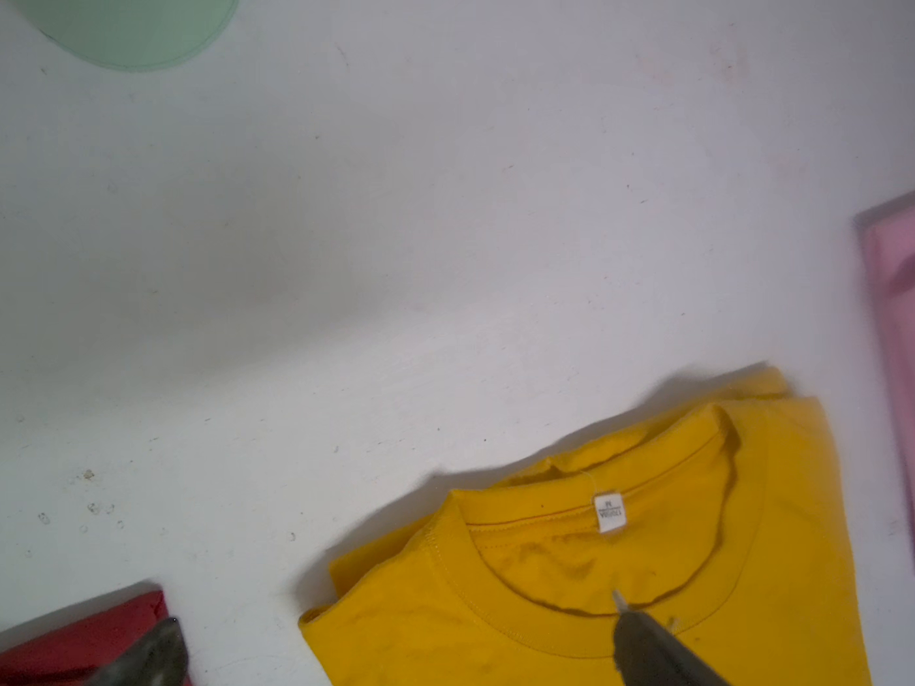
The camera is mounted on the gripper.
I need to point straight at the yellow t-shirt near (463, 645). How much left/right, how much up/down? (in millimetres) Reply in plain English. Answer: The move is 28 mm right and 118 mm down.
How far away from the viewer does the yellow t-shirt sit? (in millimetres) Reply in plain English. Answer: It's 218 mm away.
